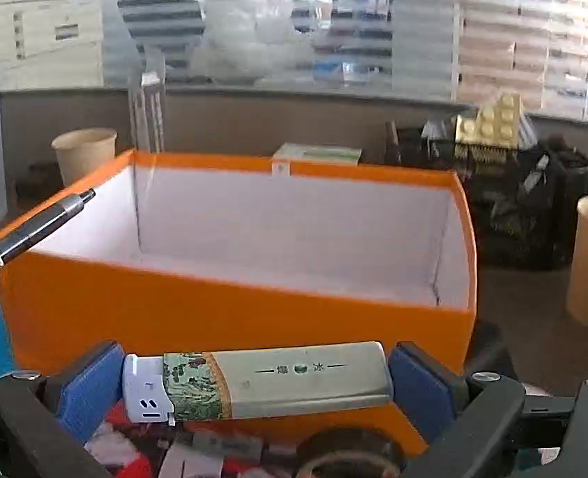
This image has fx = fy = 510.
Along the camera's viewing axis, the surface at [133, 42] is 59.3 centimeters out.
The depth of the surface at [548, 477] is 5.9 centimeters.
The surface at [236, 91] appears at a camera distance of 58.3 centimeters.
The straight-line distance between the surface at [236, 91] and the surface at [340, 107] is 12.1 centimeters.
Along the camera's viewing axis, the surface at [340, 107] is 56.5 centimeters out.
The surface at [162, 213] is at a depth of 47.0 centimeters.
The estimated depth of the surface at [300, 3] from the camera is 53.2 centimeters.
